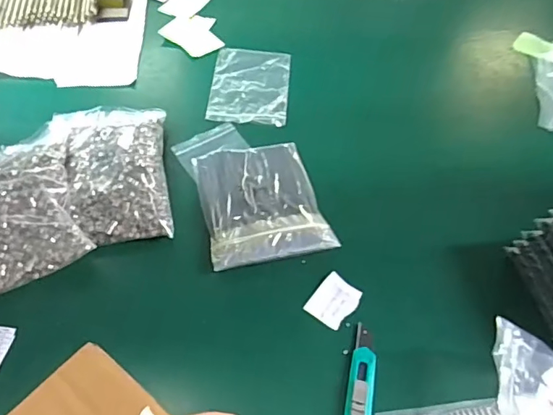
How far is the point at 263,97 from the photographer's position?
2.629 ft

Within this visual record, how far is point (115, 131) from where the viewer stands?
676 millimetres

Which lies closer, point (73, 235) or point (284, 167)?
point (73, 235)

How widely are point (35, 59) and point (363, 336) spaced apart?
688 mm

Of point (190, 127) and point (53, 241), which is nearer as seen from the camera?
point (53, 241)

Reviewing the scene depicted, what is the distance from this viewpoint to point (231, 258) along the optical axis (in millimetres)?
591

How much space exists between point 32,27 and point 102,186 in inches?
17.42

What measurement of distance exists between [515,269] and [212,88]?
0.516 m

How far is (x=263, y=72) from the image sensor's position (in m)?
0.845

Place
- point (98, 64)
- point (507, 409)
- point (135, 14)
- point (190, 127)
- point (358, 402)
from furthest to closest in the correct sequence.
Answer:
point (135, 14) > point (98, 64) > point (190, 127) > point (358, 402) > point (507, 409)

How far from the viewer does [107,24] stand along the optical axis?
89.1 cm

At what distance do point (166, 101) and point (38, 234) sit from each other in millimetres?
313

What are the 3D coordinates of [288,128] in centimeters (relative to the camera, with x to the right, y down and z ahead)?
(1.8, -12.1, 76.8)

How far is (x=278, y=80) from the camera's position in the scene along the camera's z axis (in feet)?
2.738

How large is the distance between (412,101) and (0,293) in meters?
0.757

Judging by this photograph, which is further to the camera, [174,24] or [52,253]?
[174,24]

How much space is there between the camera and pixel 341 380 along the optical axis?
0.531 meters

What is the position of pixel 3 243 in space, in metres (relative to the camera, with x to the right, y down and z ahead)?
(-0.308, 0.041, 0.555)

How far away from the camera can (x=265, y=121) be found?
764 millimetres

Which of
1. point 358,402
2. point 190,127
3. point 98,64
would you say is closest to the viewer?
point 358,402

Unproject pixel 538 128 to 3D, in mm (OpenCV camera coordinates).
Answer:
(419, -126, 813)

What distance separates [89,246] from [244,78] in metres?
0.405

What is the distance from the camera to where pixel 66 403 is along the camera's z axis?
30.9 cm
